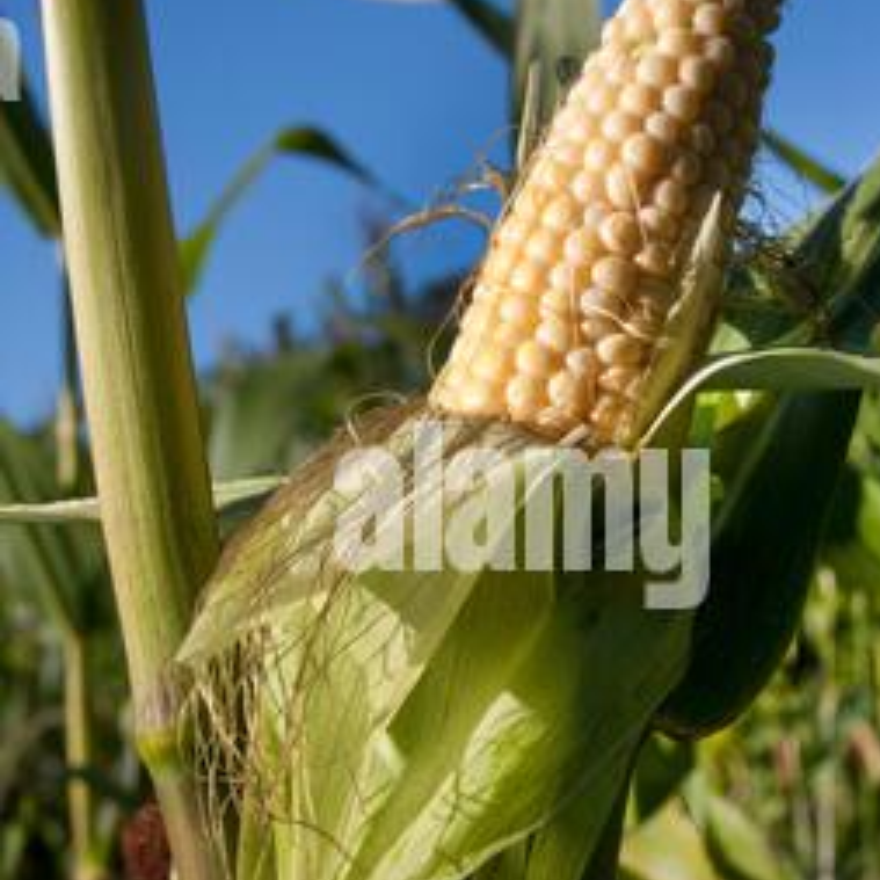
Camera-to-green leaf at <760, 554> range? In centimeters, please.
66.2 cm.
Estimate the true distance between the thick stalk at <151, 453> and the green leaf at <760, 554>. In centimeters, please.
15.7 cm.
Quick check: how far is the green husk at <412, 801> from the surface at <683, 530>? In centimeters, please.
8.2 cm.
